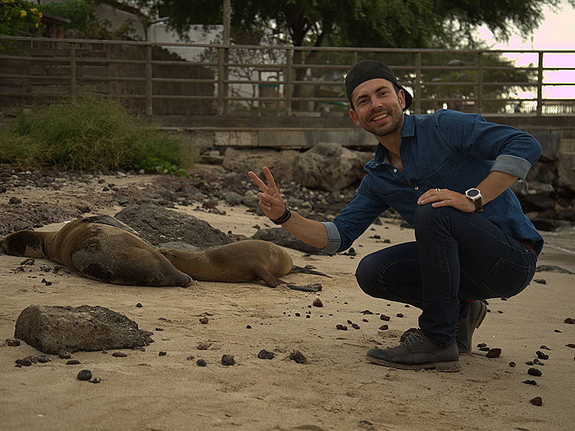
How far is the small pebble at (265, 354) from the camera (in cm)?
273.4
